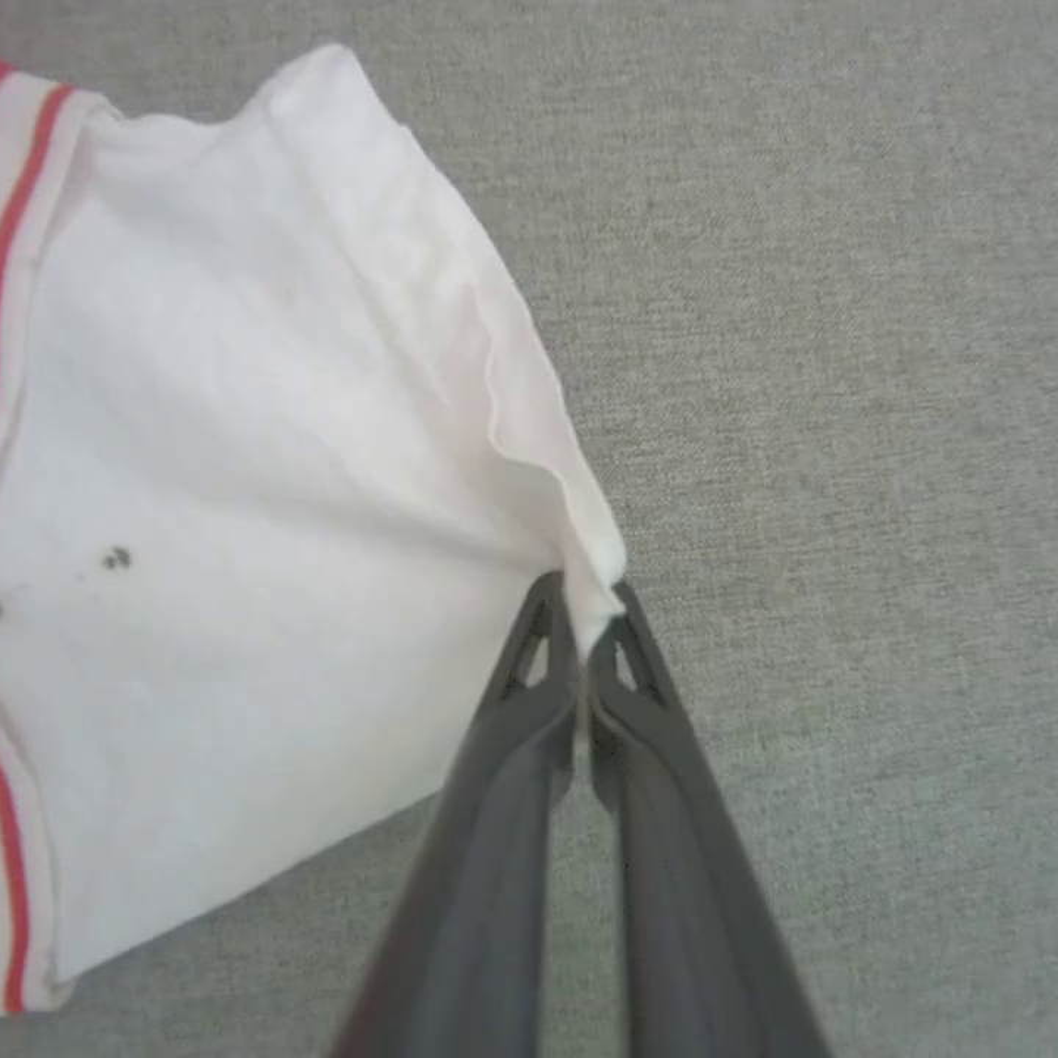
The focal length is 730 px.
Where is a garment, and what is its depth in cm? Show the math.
Location: (105, 487)
Endpoints: (118, 113), (118, 952)
Size in the image = 952 - 113 = 839 px
Actual size ≈ 15.0 cm
Distance from the camera = focal length * actual size / size in the image = 730 * 15.0 / 839 = 13.1 cm
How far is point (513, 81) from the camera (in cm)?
14.1
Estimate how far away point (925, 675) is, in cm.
13.6
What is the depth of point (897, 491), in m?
0.14
